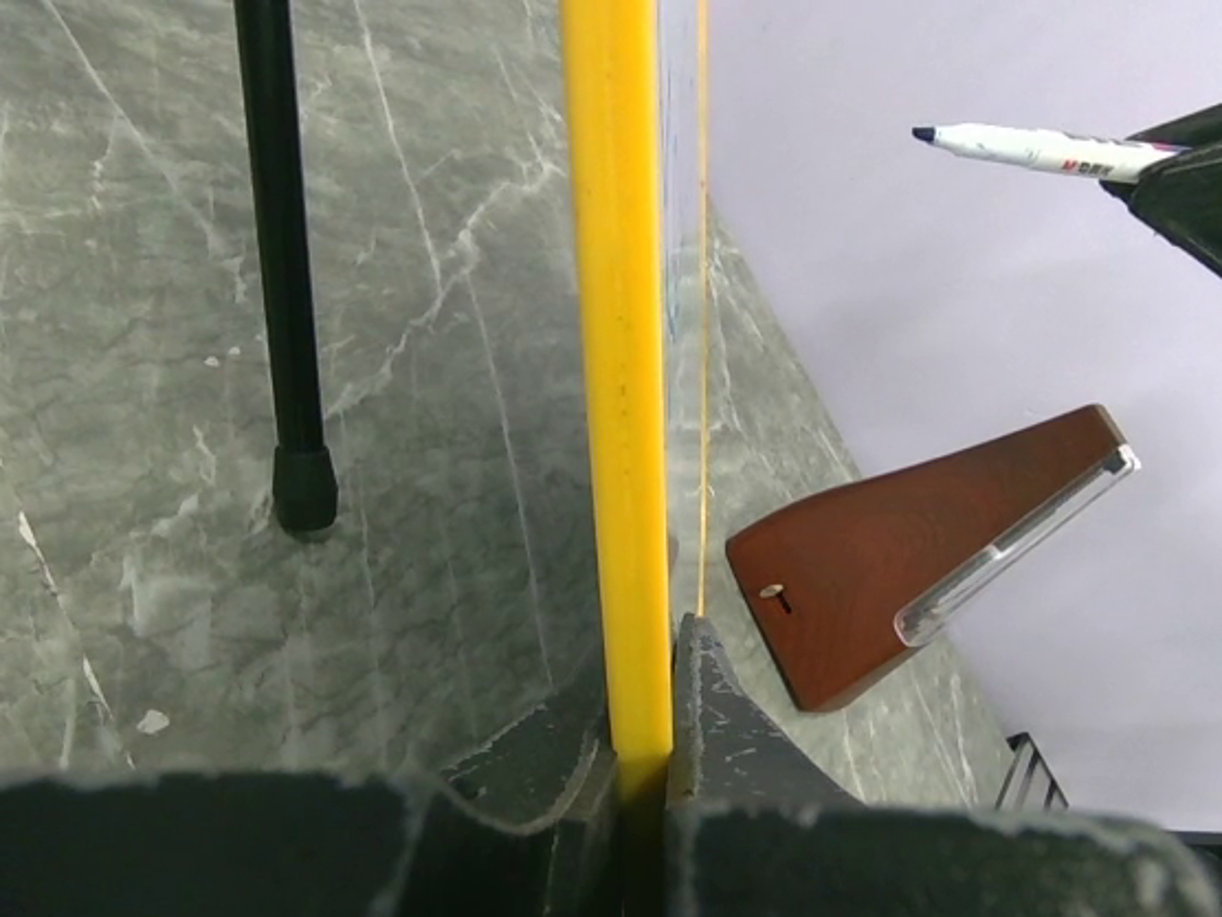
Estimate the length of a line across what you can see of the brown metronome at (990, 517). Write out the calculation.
Physical size ≈ 20.0 cm
Edges: (760, 633), (1128, 449)
Size in the image = √((1128 - 760)² + (633 - 449)²) = 411 px
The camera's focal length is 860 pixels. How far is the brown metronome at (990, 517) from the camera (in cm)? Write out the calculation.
Depth = focal length · physical size / size in the image = 860 · 20.0 / 411 = 41.8 cm
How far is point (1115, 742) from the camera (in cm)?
70.4
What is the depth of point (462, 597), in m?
0.31
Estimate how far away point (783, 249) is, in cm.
76.4
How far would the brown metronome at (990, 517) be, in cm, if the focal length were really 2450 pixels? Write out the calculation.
Depth = focal length · physical size / size in the image = 2450 · 20.0 / 411 = 119.2 cm
